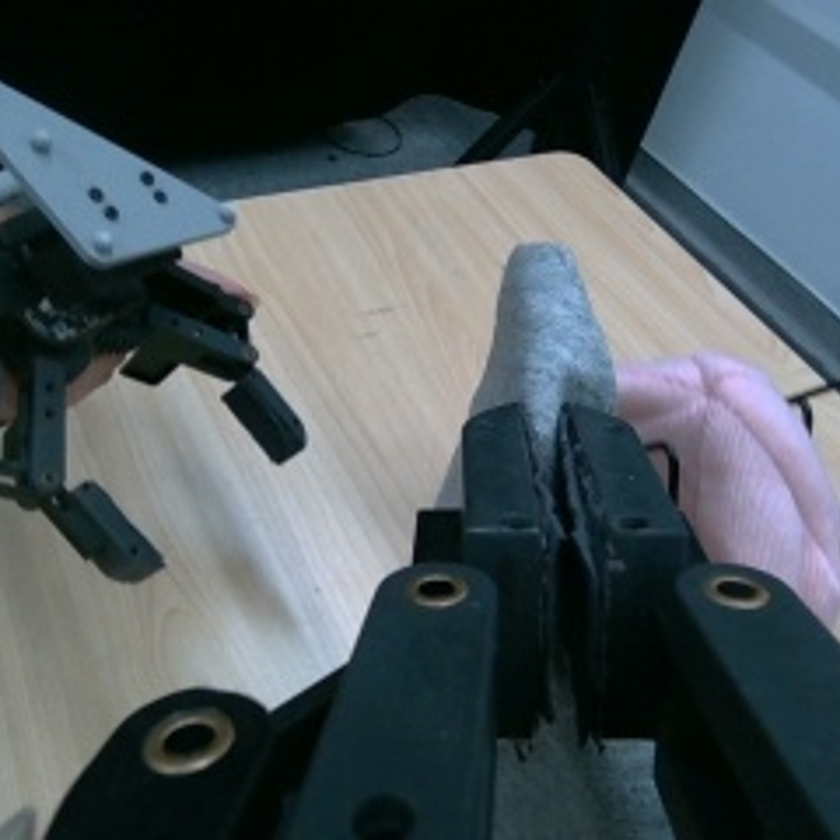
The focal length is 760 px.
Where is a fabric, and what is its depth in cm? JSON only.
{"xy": [705, 407], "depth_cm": 24.3}
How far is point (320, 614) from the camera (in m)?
0.371
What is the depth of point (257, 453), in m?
0.428
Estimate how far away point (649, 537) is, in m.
0.075
